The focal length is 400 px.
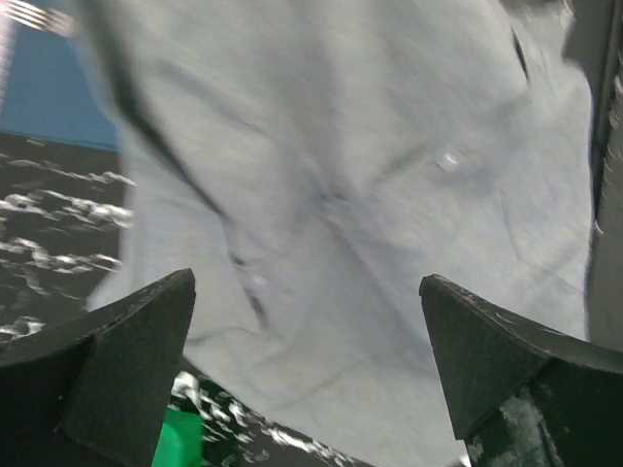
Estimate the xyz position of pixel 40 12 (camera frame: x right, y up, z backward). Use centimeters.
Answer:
(-32.5, 26.5, -47.9)

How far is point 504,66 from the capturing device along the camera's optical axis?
175 mm

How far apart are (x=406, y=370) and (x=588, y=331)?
14.0 centimetres

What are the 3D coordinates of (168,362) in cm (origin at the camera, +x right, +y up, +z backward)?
(-4.5, -4.1, -12.7)

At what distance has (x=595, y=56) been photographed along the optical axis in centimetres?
31.6

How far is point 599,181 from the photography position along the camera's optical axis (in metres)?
0.307

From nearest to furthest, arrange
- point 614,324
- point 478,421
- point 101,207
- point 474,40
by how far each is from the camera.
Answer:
point 478,421 → point 474,40 → point 614,324 → point 101,207

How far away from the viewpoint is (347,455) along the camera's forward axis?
346 millimetres

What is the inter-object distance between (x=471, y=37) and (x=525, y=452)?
0.152 metres

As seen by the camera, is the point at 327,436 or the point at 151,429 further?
the point at 327,436

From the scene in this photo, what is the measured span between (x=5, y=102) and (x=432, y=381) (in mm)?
572

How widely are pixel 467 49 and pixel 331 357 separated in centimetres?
25.5

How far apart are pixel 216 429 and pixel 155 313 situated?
12.45 inches

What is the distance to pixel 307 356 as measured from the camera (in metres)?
0.336

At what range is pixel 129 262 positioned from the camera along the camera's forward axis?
337 millimetres

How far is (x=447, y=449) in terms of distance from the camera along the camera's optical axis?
31.9 centimetres

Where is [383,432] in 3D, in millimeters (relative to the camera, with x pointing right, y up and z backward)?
(60, -168, -337)

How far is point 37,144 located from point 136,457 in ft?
1.597

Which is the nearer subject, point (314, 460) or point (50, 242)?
point (314, 460)

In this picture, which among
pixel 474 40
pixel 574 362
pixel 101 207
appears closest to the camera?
pixel 574 362

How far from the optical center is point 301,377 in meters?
0.354

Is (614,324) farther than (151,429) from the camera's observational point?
Yes

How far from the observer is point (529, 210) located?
0.254 metres
